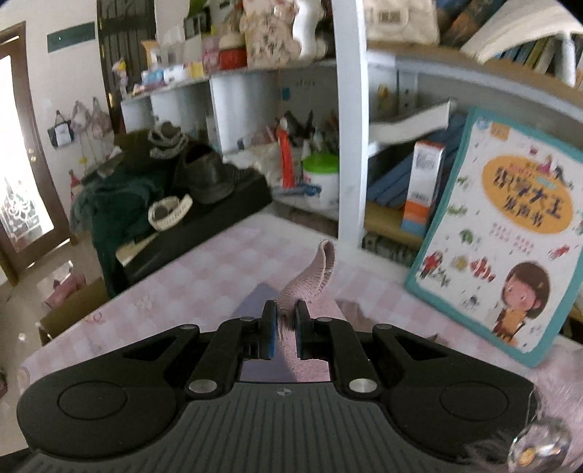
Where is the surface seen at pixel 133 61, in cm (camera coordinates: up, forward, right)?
(116.0, 126.3, -95.3)

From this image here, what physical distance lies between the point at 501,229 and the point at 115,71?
213.7cm

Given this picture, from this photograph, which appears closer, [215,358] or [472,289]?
[215,358]

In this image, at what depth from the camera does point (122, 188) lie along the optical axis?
19.70 inches

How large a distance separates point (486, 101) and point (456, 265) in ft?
1.017

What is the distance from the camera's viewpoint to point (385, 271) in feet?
1.303

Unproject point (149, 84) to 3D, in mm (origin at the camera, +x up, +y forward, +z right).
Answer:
(550, 750, -461)

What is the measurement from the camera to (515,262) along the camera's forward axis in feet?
0.802

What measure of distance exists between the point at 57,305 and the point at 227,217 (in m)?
1.007

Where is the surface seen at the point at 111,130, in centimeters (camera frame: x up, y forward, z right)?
(97.9, 189.3, -149.1)

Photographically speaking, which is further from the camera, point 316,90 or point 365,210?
point 316,90

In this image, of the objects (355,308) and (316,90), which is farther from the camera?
(316,90)

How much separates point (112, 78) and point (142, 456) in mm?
2474

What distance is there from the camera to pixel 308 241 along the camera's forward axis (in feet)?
1.566

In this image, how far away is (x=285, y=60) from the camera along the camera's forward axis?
14.13 inches

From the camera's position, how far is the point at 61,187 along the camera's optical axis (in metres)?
1.754

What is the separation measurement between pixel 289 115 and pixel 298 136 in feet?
0.199

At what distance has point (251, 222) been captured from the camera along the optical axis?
54.3 cm

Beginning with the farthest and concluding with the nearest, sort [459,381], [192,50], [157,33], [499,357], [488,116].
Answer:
1. [157,33]
2. [192,50]
3. [488,116]
4. [499,357]
5. [459,381]

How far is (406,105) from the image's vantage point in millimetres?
498

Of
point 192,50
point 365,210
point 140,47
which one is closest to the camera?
point 365,210

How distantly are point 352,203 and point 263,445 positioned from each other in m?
0.410

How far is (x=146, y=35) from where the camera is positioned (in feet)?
3.446
